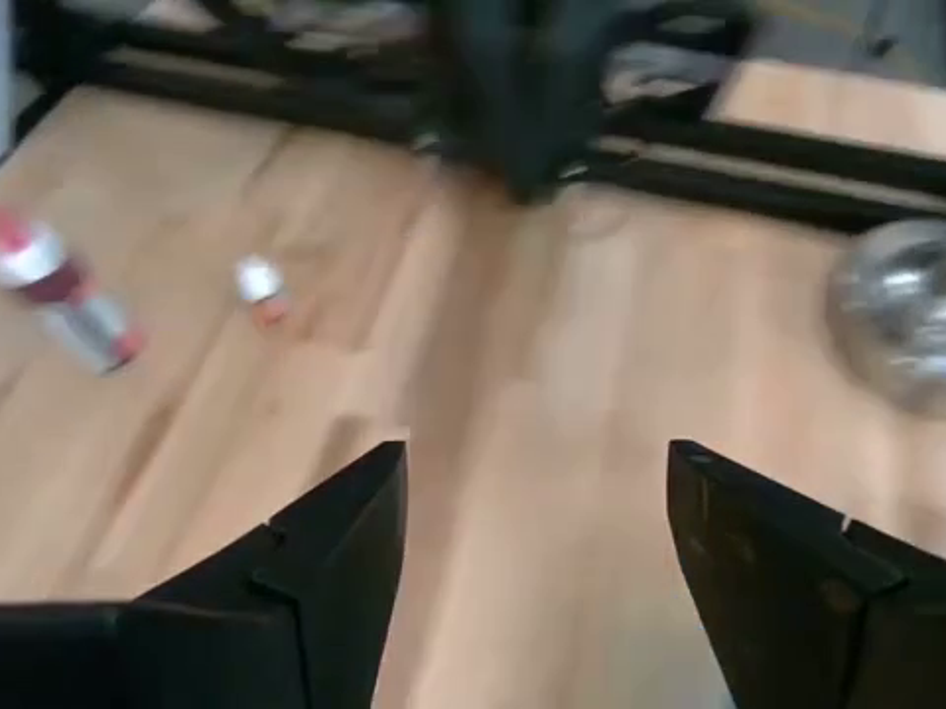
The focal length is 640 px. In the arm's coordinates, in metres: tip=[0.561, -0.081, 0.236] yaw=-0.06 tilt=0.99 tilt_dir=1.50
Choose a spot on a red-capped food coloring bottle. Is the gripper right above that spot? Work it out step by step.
Red-capped food coloring bottle: at (28, 264)
Spot straight below the gripper: (495, 690)
Error right in the picture ≈ -0.227 m
Error up in the picture ≈ 0.167 m
Picture right, in the arm's axes = (cos(yaw), sin(yaw)) = (cos(-0.06), sin(-0.06)) = (0.998, -0.060)
Picture up, in the arm's axes = (-sin(yaw), cos(yaw)) = (0.060, 0.998)
Move = error right × picture right + error up × picture up = -0.227 × (0.998, -0.060) + 0.167 × (0.060, 0.998) = (-0.217, 0.180) m
New position = tip + move = (0.561, -0.081) + (-0.217, 0.180) = (0.344, 0.099) m
Distance to move = √((-0.217)² + 0.180²) = 0.282 m
Lined up (within 0.02 m)? 0.282 ≥ 0.02, so no
